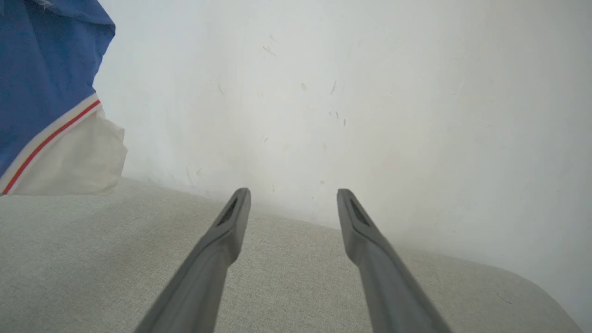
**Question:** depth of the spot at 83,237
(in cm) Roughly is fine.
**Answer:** Roughly 34 cm from the viewpoint.

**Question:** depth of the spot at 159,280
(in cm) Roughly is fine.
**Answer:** Roughly 29 cm from the viewpoint.

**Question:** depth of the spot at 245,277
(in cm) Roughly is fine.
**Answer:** Roughly 31 cm from the viewpoint.

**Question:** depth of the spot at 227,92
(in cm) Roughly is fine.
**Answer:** Roughly 54 cm from the viewpoint.

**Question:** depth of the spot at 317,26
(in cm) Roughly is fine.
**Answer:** Roughly 44 cm from the viewpoint.

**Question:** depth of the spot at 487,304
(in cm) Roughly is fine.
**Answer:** Roughly 32 cm from the viewpoint.

